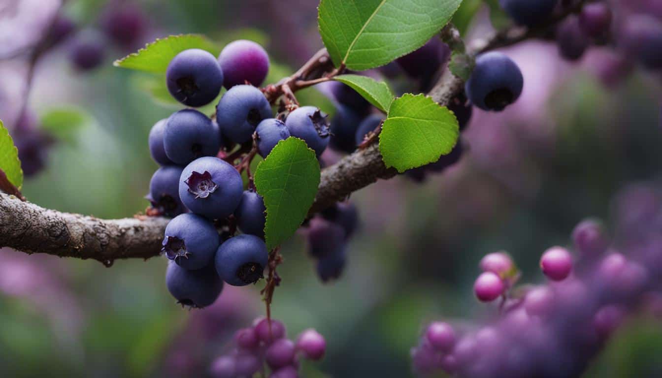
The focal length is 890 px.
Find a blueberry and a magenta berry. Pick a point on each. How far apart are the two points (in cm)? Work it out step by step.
Blueberry: pixel (211, 187), depth ≈ 18.9 cm
Magenta berry: pixel (244, 63), depth ≈ 21.4 cm
Gap across the image ≈ 3.0 cm
Depth gap = 21.4 - 18.9 = 2.5 cm
Total distance = √(gap across the image² + depth gap²) = √(3.0² + 2.5²) = 3.9 cm
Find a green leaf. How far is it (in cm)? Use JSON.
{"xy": [287, 188], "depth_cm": 19.2}
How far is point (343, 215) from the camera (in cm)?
25.2
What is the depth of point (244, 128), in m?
0.203
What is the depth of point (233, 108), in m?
0.201
